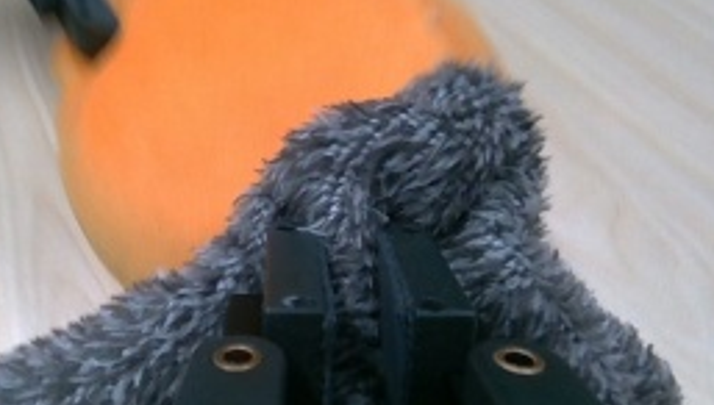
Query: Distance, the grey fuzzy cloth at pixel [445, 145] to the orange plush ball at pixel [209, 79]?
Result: 70 millimeters
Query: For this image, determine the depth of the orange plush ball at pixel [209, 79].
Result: 140 millimeters
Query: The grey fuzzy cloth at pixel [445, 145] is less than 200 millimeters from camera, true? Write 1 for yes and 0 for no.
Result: 1
